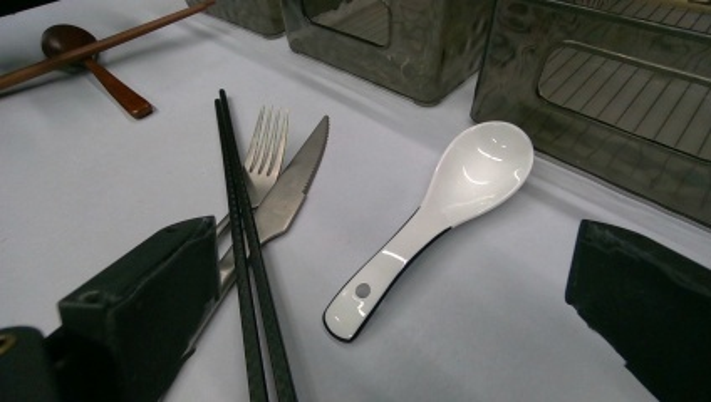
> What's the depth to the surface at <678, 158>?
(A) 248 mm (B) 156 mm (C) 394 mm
B
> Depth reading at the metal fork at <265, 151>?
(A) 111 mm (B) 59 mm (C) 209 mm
C
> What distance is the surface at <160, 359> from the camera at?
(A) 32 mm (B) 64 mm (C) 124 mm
B
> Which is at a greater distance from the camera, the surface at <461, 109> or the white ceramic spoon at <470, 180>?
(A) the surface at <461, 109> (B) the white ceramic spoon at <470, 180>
A
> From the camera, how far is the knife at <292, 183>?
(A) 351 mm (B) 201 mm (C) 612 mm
B
